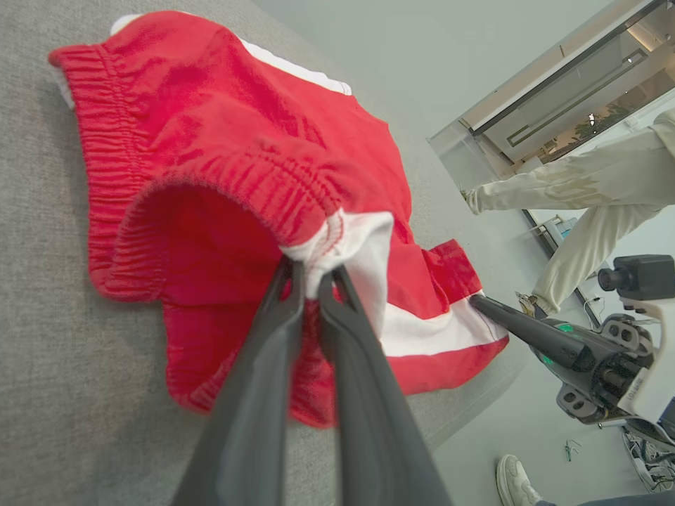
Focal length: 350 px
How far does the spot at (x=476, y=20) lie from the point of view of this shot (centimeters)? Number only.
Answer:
86.3
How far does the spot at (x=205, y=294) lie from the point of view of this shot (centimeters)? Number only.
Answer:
12.8
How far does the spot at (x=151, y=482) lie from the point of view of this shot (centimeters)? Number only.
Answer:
10.6
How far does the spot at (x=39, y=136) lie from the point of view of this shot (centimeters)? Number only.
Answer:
10.8
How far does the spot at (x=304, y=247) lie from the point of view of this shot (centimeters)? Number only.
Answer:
8.8
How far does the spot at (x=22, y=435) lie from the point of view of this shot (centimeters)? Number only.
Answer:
8.2
